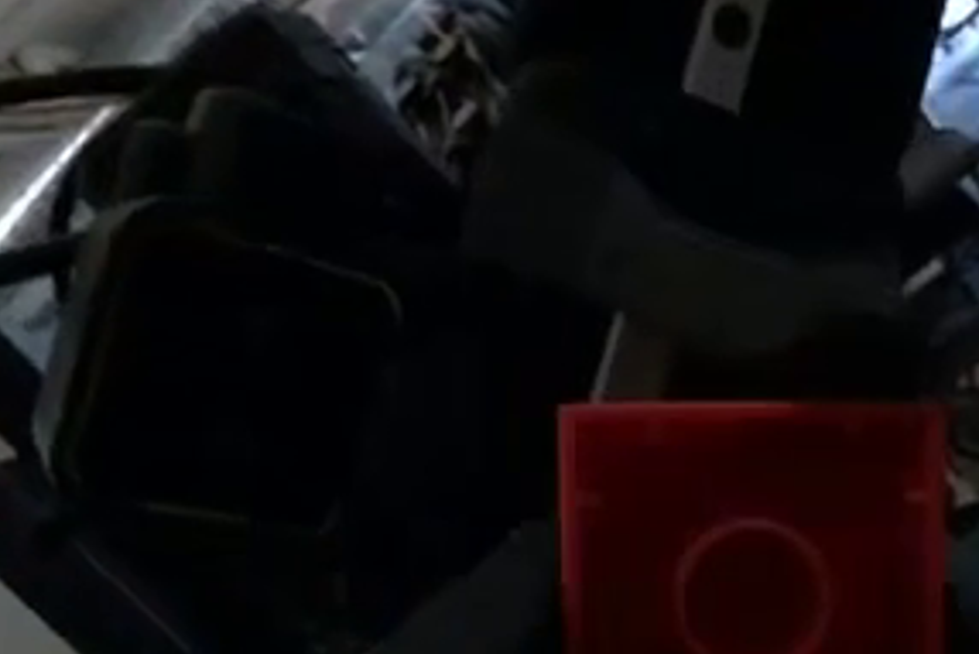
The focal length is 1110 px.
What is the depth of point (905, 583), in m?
0.09
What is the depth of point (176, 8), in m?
4.32
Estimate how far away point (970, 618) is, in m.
0.09
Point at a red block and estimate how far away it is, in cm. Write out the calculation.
Location: (751, 600)
Edge pixels: (563, 607), (947, 603)
Size in pixels = √((947 − 563)² + (607 − 603)²) = 384 px
True size ≈ 3.1 cm
Distance = focal length × true size / size in pixels = 1110 × 3.1 / 384 = 9.0 cm
